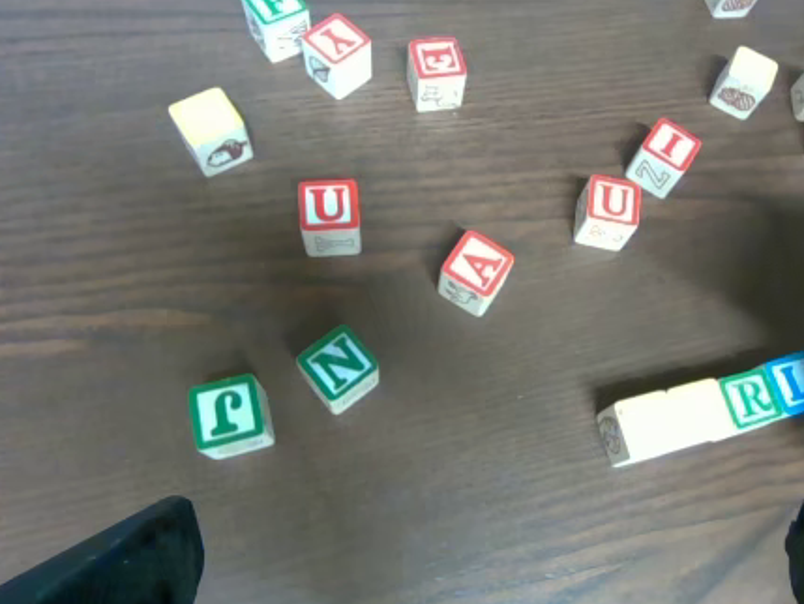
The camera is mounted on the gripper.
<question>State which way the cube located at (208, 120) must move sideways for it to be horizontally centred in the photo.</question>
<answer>right</answer>
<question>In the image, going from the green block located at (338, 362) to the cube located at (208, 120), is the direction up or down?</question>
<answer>up</answer>
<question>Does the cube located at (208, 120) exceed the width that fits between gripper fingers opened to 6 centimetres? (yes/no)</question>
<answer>No.</answer>
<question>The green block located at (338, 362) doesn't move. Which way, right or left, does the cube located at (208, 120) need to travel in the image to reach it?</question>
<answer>right</answer>
